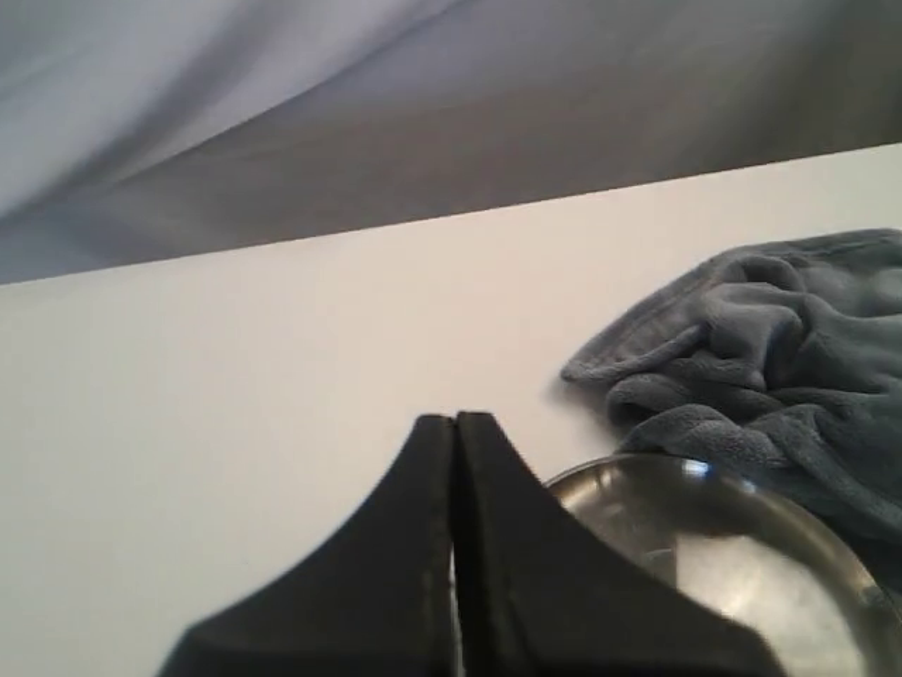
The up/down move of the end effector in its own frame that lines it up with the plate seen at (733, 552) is 9.4 inches down.
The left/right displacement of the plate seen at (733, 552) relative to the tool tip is 7.3 inches right.
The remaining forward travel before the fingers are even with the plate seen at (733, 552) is 10.7 inches.
